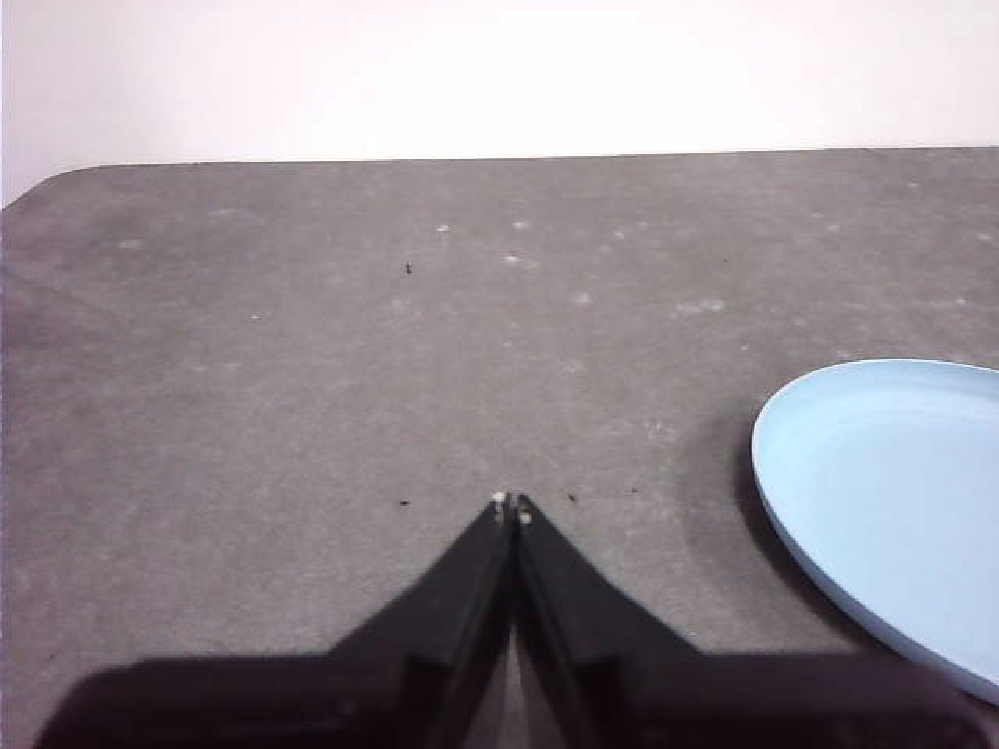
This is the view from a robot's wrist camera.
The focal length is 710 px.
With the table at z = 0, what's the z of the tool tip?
I'd estimate 12.3 cm.

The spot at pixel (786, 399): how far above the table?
Its height is 2.1 cm.

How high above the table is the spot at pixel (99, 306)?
Its height is 0.0 cm.

